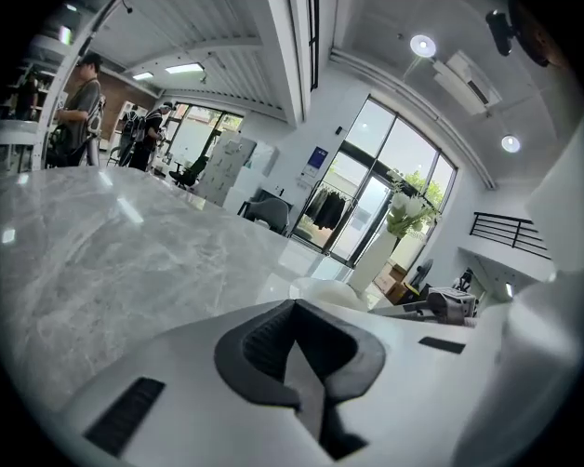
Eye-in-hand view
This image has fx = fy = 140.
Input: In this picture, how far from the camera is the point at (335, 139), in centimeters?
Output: 275.2
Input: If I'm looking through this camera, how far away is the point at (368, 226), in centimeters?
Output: 331.6
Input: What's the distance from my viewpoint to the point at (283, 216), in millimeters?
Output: 1553
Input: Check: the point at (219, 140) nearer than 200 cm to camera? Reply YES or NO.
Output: NO
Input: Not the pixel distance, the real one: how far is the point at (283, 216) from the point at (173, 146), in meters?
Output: 4.896
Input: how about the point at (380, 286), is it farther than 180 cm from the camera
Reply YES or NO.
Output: YES
